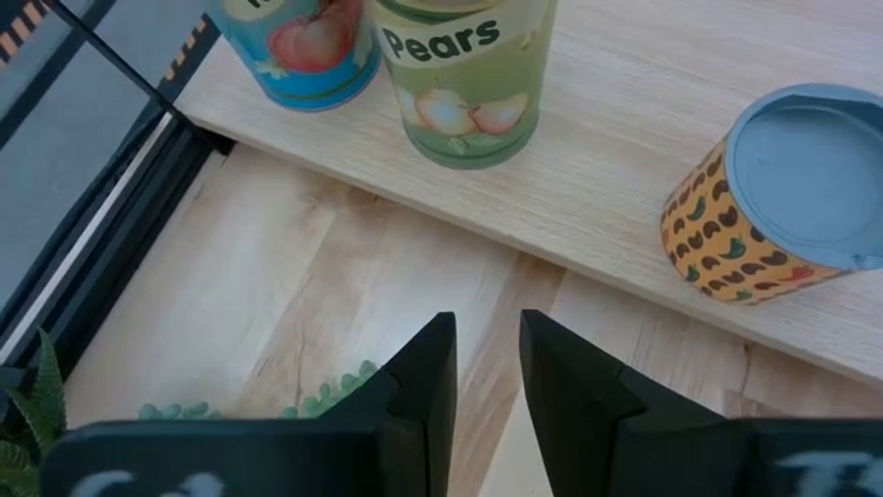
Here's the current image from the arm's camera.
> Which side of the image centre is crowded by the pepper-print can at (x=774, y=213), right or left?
right
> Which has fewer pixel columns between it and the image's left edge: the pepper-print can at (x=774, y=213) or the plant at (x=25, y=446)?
the plant
